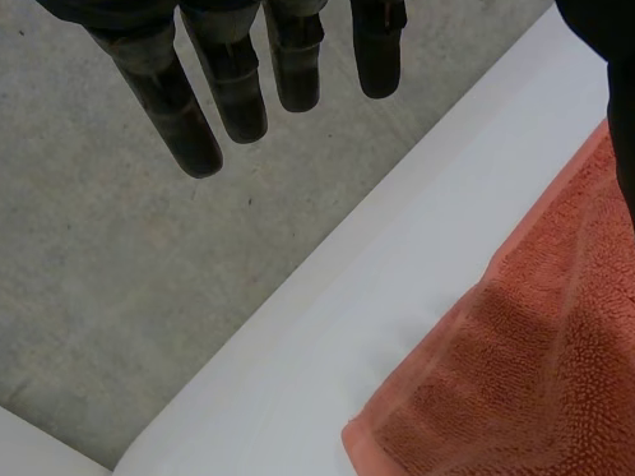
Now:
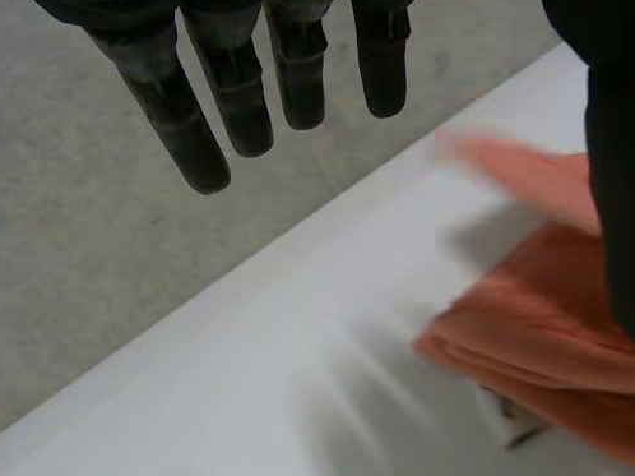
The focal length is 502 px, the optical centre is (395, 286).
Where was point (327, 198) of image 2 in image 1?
[402, 152]
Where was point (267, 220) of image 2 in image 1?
[350, 183]
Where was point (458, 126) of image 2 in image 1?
[520, 55]
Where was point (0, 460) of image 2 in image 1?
[171, 434]
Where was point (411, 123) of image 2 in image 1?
[466, 65]
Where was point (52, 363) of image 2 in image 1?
[185, 349]
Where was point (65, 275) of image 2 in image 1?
[182, 265]
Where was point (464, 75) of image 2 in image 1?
[513, 5]
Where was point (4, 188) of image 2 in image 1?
[118, 193]
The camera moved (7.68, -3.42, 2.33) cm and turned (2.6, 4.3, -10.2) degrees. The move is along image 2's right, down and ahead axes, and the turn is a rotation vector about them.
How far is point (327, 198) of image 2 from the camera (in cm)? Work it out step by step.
Match in image 1: (402, 152)
Lens distortion: small
Without the rotation = (402, 152) rotated by (-2.6, -4.3, 10.2) degrees = (386, 176)
Parallax in x = 386 - 327 = 59 px
Pixels from centre = 386 - 395 = -9 px
Depth = (focal length · move right - pixels from centre · move ahead) / parallax = (502 · 7.68 - (-9) · 2.33) / 59 = (3855.36 - (-20.97)) / 59 = 3876.33 / 59 = 65.7 cm
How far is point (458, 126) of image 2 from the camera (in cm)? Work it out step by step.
Match in image 1: (520, 55)
Lens distortion: small
Without the rotation = (520, 55) rotated by (-2.6, -4.3, 10.2) degrees = (514, 107)
Parallax in x = 514 - 458 = 56 px
Pixels from centre = 514 - 395 = 119 px
Depth = (focal length · move right - pixels from centre · move ahead) / parallax = (502 · 7.68 - 119 · 2.33) / 56 = (3855.36 - 277.27) / 56 = 3578.09 / 56 = 63.9 cm
